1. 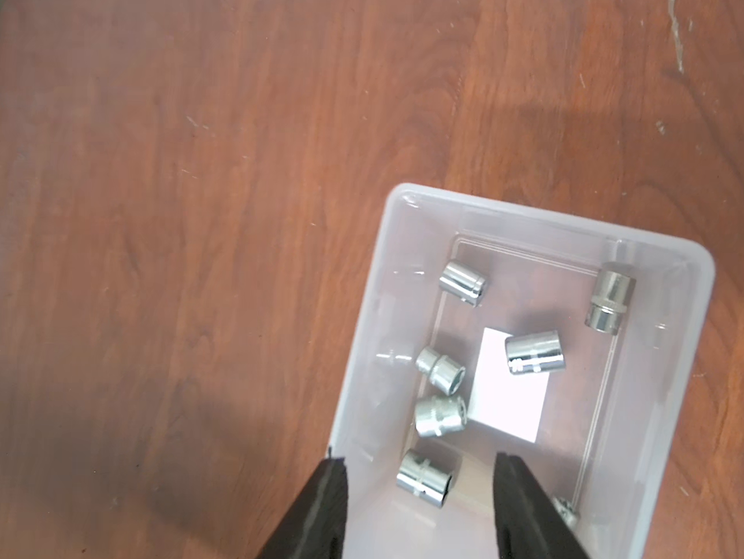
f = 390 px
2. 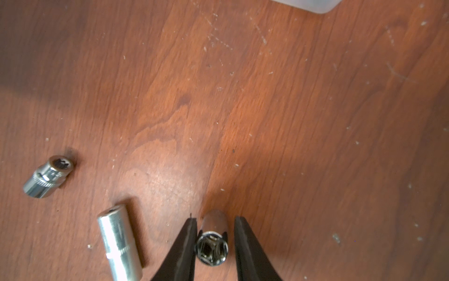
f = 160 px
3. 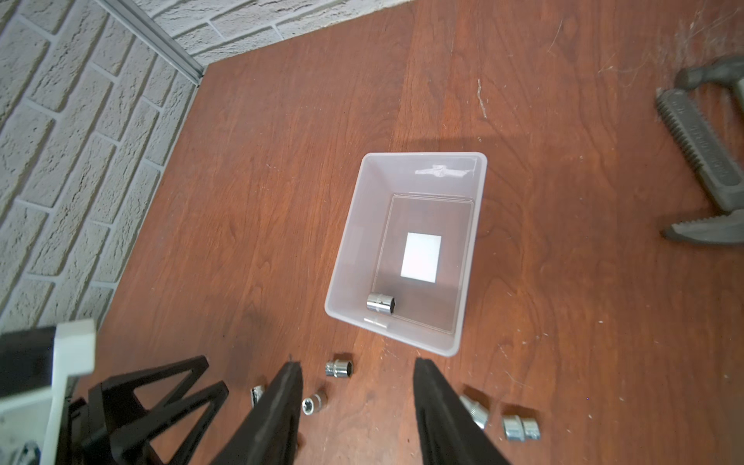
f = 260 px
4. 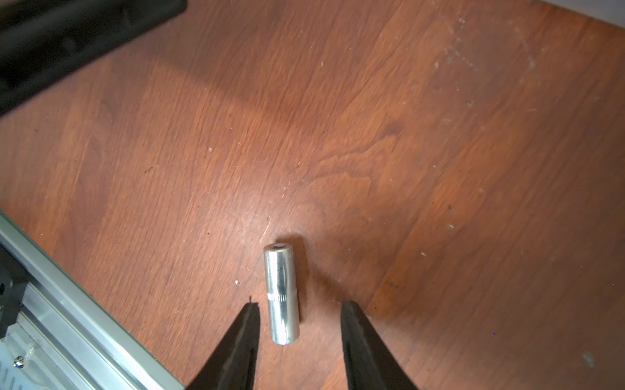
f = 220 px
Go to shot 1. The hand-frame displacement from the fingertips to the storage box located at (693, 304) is 81 mm to the right, 24 mm up and 38 mm forward.
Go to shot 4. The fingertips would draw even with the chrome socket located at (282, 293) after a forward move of 20 mm.
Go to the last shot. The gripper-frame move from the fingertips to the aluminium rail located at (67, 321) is 202 mm to the left, 89 mm down and 57 mm forward.
